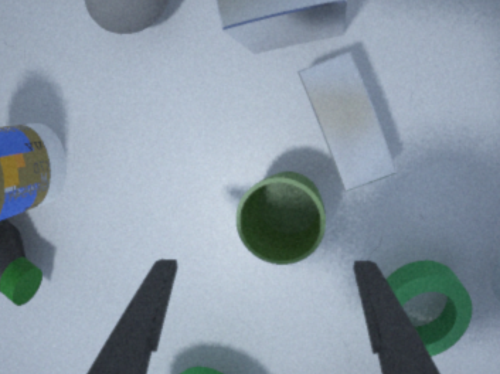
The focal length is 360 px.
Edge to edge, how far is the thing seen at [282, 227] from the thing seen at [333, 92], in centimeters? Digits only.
1.0
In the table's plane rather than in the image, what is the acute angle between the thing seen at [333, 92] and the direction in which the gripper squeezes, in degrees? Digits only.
67
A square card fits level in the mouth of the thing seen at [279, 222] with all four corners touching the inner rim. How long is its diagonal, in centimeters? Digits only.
3.4
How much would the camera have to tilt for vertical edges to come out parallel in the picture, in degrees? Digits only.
73
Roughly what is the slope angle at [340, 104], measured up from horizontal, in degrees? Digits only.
0
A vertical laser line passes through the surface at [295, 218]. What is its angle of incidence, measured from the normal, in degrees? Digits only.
0
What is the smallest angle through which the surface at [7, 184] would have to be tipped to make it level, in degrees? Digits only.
90
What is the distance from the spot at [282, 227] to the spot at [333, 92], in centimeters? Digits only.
7.3
